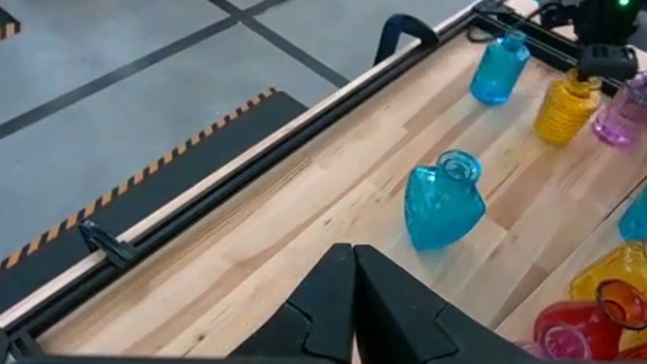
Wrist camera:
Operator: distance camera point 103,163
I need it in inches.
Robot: 66.2 in
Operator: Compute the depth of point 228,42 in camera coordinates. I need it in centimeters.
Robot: 220.3 cm
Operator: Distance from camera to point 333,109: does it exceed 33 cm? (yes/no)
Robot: yes
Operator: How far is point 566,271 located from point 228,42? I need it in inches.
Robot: 76.7 in
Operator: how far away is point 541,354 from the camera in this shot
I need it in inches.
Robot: 14.2 in
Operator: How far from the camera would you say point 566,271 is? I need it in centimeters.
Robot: 56.7 cm
